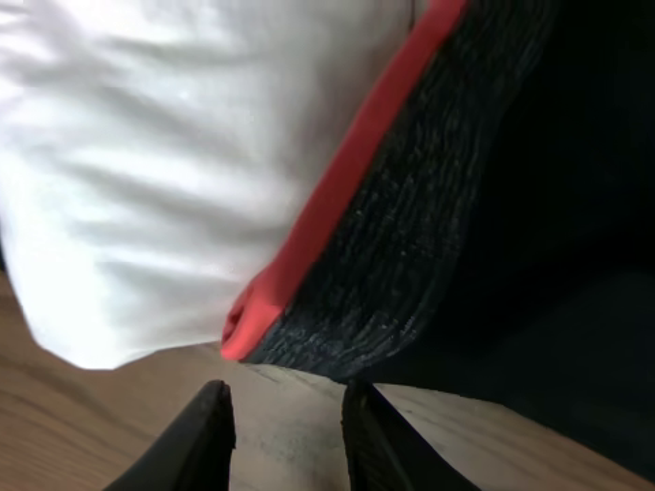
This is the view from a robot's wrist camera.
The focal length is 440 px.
range to the white garment at [163, 162]: 14.0 cm
the spot at [599, 353] camera range: 20.7 cm
the spot at [530, 468] rearward offset from the spot at [191, 300]: 8.4 cm
